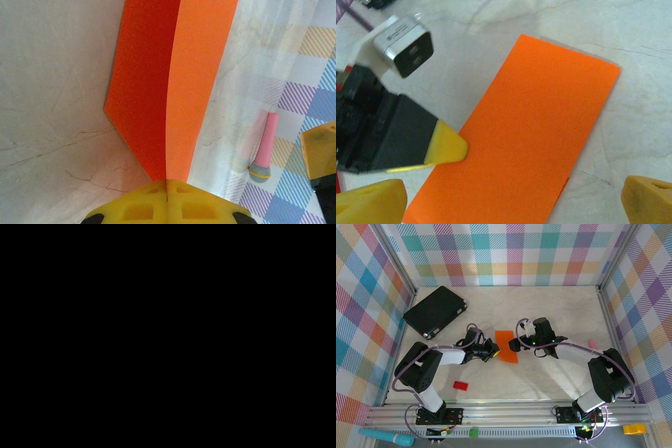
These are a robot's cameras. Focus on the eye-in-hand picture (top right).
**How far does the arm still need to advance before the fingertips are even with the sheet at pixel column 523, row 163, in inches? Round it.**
3

